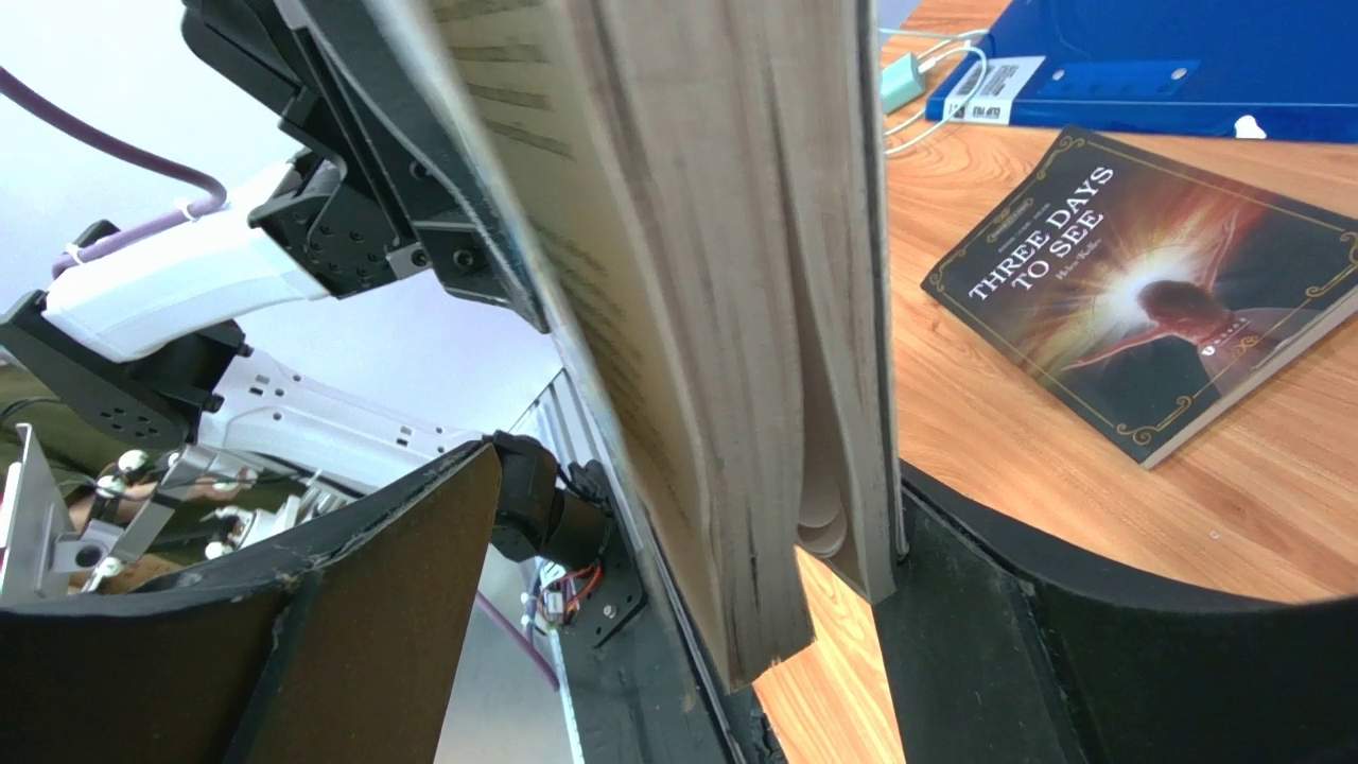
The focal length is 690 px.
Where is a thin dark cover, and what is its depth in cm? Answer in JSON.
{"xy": [1143, 272], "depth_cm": 38.4}
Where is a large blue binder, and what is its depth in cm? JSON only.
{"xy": [1158, 65], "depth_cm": 44.6}
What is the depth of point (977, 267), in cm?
47.4
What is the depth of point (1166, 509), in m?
0.33
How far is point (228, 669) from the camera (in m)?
0.06
